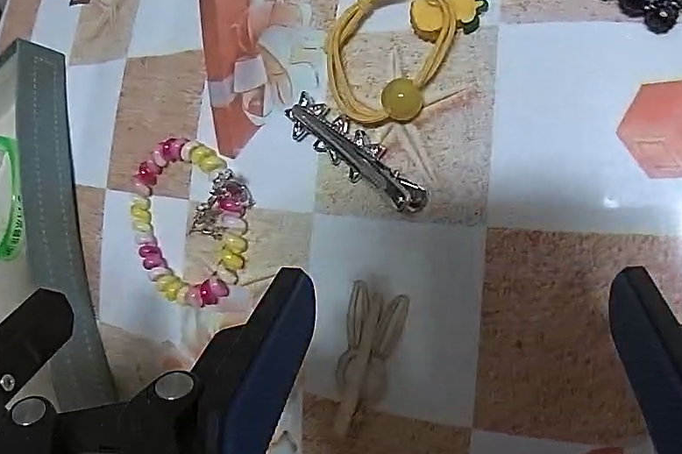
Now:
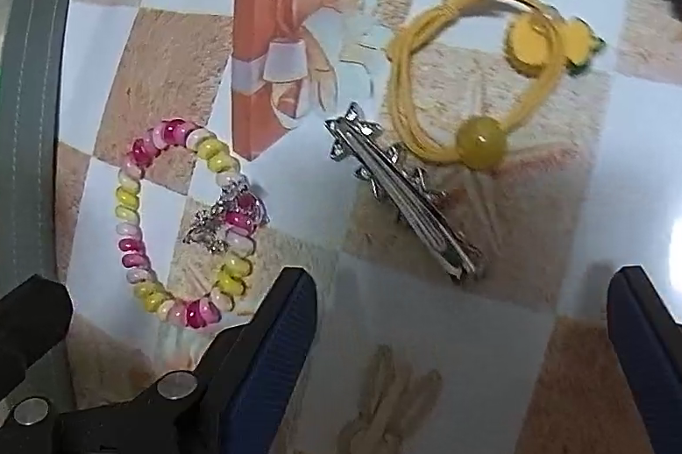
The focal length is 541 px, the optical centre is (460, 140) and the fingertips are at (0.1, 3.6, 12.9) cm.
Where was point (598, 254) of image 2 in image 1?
[511, 169]
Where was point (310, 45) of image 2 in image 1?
[266, 56]
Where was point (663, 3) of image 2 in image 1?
out of view
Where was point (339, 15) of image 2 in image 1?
[285, 28]
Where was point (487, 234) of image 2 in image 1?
[422, 172]
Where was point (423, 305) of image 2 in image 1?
[383, 240]
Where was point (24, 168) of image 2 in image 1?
[50, 213]
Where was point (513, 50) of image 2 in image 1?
[416, 24]
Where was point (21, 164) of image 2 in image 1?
[47, 211]
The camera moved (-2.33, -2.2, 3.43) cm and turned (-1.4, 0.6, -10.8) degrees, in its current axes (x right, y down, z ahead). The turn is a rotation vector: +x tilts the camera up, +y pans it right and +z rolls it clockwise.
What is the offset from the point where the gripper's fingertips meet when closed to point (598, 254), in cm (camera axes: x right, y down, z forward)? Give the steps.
Match in image 1: (511, 169)
Lens distortion: small
Corrected for the turn = (511, 169) rotated by (1.4, -0.6, 10.8) degrees = (500, 164)
Disparity in x = 500 − 598 = -98 px
Pixels from centre = 500 − 460 = 40 px
Depth = (focal length × move right − pixels from centre × move ahead) / disparity = (541 × (-2.33) − 40 × 3.43) / (-98) = (-1260.53 − 137.2) / (-98) = -1397.73 / (-98) = 14.3 cm
Right of the camera ≈ 3.8 cm
Down from the camera ≈ 3.1 cm
Offset = (right, down, depth) − fingertips = (3.8, 3.1, 14.3) − (0.1, 3.6, 12.9) = (3.7, -0.5, 1.4) cm
If I closed now, would that point be between the fingertips? maybe
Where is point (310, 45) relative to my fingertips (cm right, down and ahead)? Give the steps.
Match in image 1: (266, 56)
Lens distortion: too large to triangulate
Depth by eye ≈ 17.1 cm
Right of the camera ≈ -4.9 cm
Down from the camera ≈ -3.1 cm
Offset = (right, down, depth) − fingertips = (-4.9, -3.1, 17.1) − (0.1, 3.6, 12.9) = (-5.0, -6.7, 4.2) cm
If I closed now, would that point be between the fingertips? no
